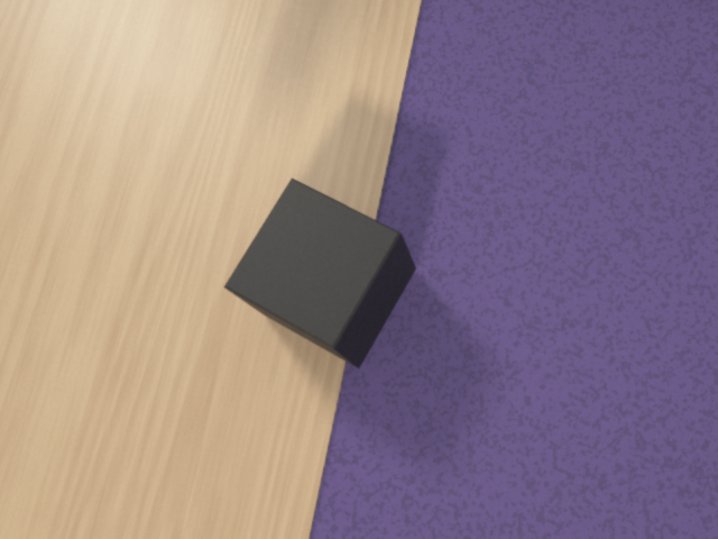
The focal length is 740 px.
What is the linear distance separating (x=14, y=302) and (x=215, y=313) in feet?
0.187

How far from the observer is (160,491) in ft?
0.590

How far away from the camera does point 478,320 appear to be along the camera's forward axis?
177 millimetres

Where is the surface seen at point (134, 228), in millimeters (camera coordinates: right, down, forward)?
(-60, -11, 201)

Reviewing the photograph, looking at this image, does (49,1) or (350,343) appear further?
(49,1)

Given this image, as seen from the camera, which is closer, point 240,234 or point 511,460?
point 511,460

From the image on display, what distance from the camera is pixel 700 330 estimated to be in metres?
0.167

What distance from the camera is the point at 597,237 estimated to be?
177 mm

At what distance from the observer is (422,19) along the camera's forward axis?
20.4 cm

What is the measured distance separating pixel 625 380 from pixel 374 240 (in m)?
0.067

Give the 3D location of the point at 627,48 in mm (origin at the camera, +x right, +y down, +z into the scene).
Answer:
(71, -58, 190)

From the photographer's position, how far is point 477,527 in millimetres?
164

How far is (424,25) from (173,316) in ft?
0.341

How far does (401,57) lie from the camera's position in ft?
0.657

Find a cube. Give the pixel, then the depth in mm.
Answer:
[324, 272], 157 mm

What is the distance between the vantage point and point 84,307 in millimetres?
197

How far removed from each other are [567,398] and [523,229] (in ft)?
0.139
